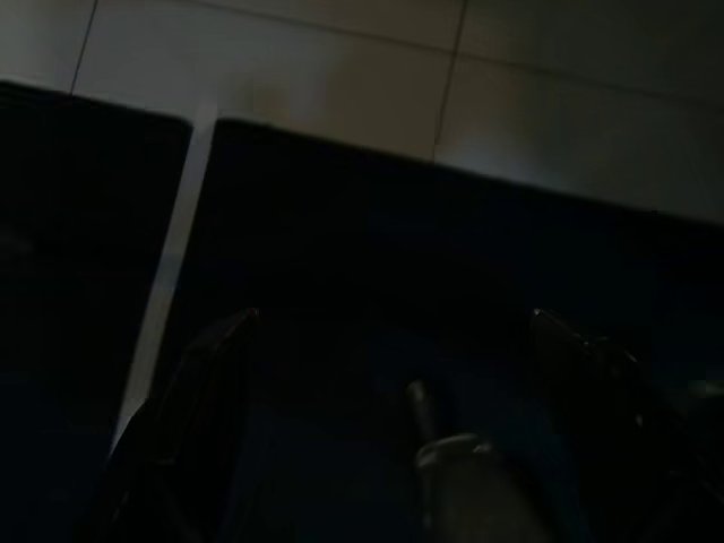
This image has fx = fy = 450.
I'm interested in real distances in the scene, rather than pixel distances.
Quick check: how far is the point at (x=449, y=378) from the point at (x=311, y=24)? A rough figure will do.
520 millimeters
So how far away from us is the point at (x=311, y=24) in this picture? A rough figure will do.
633 millimeters
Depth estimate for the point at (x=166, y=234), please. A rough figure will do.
604 millimeters
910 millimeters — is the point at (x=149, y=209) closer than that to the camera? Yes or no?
yes
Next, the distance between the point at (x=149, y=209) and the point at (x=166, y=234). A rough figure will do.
41 millimeters
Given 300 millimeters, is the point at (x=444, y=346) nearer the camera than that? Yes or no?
no
